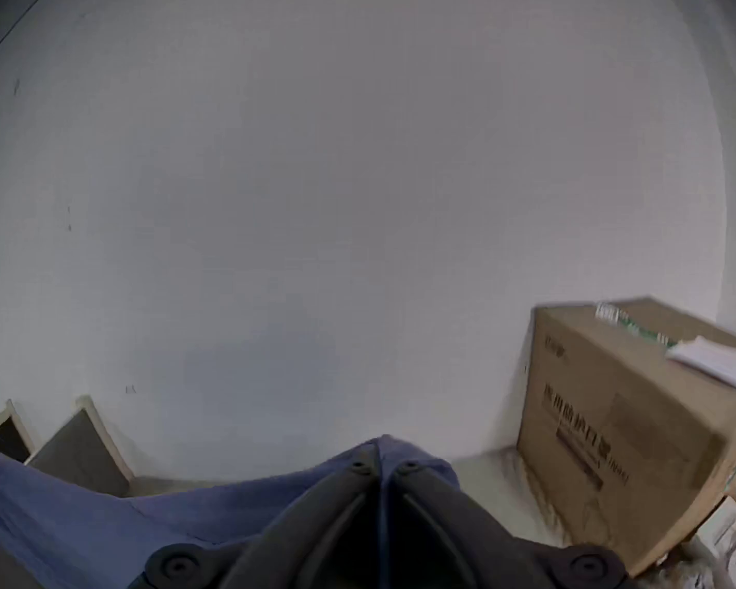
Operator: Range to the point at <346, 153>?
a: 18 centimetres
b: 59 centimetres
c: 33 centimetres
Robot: b
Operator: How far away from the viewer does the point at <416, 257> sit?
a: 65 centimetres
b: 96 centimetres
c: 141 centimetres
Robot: a
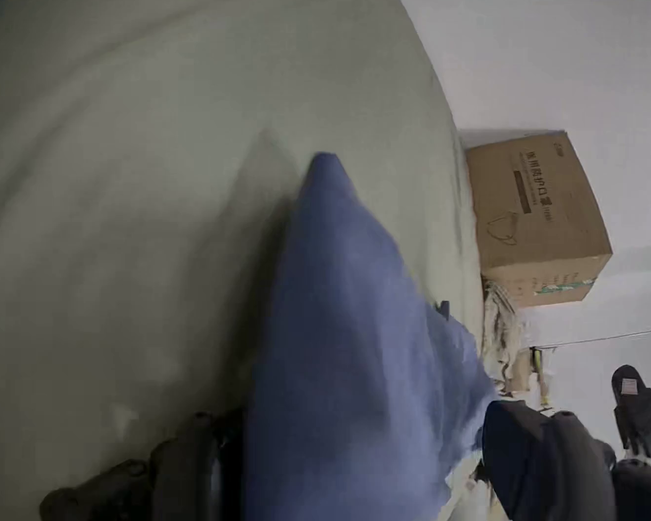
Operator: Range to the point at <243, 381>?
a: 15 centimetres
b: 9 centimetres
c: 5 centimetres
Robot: b
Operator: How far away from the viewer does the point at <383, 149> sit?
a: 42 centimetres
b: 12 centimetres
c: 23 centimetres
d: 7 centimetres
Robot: c
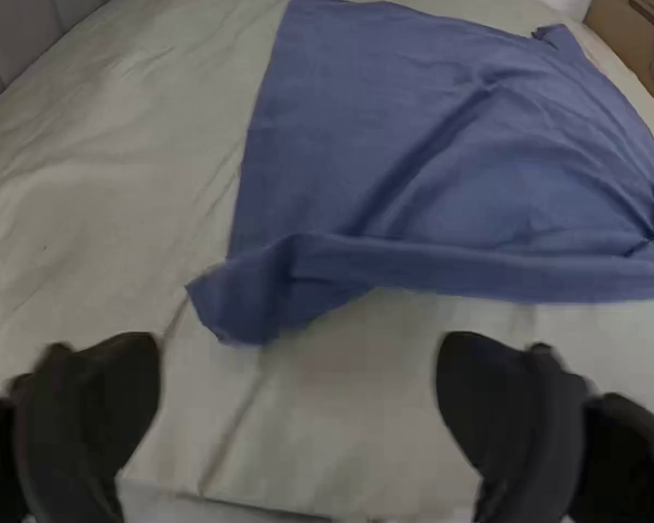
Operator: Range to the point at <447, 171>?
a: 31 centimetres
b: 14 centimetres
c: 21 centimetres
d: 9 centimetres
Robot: c
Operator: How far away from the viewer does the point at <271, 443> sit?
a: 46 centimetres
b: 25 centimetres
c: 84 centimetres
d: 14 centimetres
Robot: d
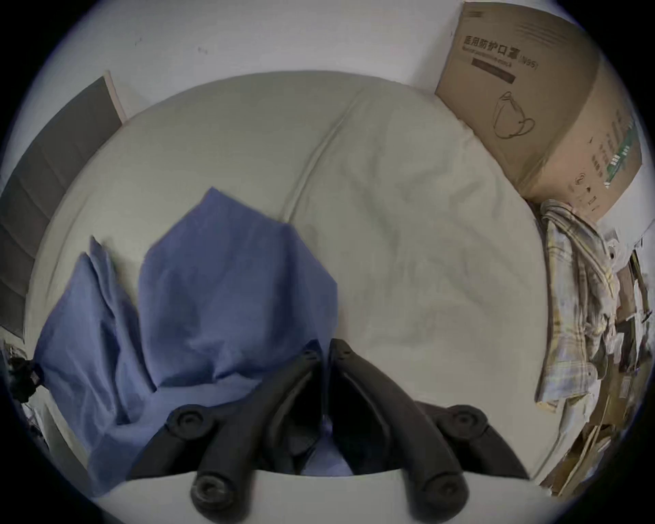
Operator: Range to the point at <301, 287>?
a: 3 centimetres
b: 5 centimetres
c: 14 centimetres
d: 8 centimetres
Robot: c
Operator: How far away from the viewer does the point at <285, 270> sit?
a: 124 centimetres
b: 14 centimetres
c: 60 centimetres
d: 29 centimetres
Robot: b
